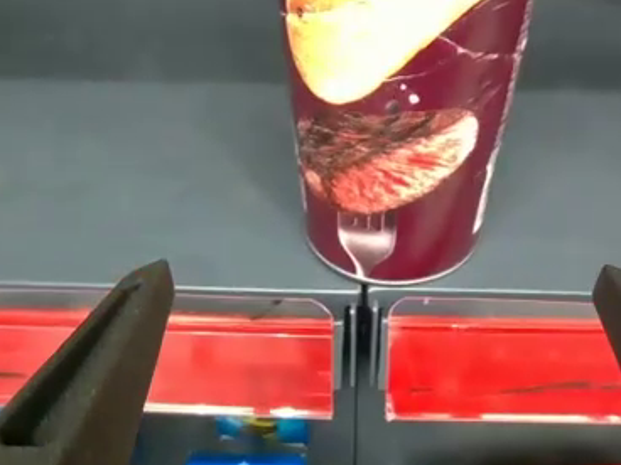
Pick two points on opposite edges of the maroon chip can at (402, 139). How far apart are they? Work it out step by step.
Actual size: about 6.1 cm
Opposite edges: (296, 139), (500, 139)
Size in the image = 500 - 296 = 204 px
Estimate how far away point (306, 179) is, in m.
0.181
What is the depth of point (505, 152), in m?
0.239
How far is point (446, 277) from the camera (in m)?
0.194
